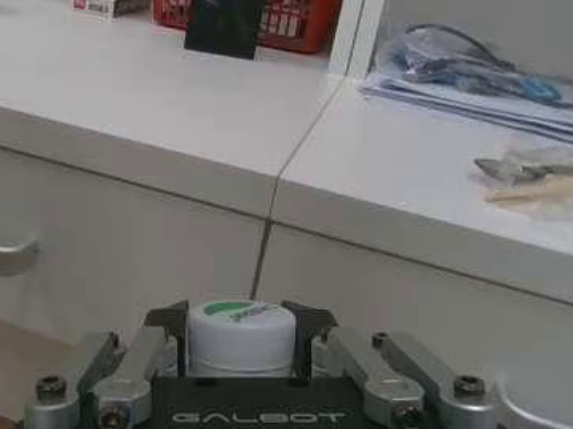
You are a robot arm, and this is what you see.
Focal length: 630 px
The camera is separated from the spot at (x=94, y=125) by 13.4 inches.
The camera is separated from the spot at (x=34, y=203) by 14.2 inches.
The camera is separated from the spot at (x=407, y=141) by 17.2 inches.
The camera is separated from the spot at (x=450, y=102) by 21.6 inches.
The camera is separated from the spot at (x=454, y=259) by 12.5 inches.
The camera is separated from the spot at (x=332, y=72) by 24.7 inches.
